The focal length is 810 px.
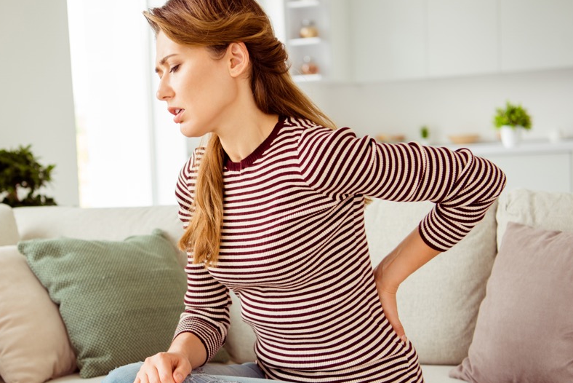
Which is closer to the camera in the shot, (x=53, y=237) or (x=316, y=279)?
(x=316, y=279)

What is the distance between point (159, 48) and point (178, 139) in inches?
148

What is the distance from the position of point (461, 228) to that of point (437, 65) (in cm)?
543

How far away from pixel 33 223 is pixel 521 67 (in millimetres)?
4872

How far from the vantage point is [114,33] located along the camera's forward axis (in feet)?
16.7

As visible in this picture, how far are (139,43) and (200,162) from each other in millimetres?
3646

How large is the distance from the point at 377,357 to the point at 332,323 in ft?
0.34

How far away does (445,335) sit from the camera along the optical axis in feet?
7.05

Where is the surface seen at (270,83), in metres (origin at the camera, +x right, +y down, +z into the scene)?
(-0.03, -0.20, 1.52)

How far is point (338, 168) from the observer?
1.38 meters

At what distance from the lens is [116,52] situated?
5.11 m

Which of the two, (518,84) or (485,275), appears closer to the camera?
(485,275)

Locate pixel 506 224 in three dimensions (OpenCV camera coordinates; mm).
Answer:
(571, 87, 2161)

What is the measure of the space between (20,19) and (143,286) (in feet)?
7.86

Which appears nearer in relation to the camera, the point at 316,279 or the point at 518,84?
the point at 316,279

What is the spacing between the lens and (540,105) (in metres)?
6.82

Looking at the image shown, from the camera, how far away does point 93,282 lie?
2119 millimetres

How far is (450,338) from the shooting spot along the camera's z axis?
215cm

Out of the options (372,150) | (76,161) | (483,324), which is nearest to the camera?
(372,150)

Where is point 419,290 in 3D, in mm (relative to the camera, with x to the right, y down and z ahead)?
(352, 264, 2178)

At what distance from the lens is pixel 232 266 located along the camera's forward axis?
1477mm

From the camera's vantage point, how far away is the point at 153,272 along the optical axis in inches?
86.7

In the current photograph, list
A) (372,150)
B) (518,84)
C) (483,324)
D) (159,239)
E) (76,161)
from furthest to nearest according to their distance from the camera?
(518,84), (76,161), (159,239), (483,324), (372,150)
